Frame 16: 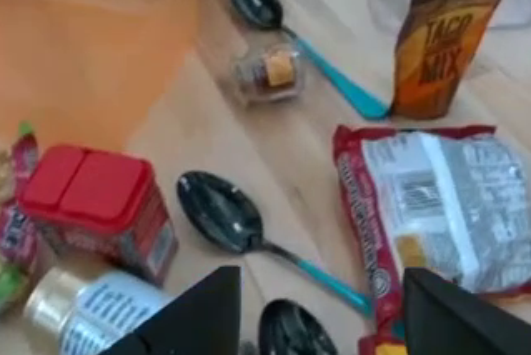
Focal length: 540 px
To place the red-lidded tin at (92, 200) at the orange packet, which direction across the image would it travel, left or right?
Right
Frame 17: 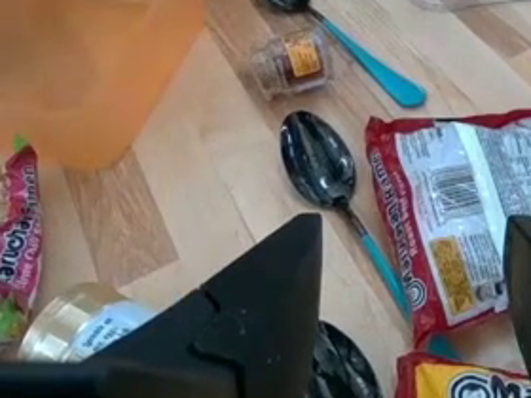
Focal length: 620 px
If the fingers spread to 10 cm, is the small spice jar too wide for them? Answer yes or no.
No
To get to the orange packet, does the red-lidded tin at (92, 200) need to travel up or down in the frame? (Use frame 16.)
Up
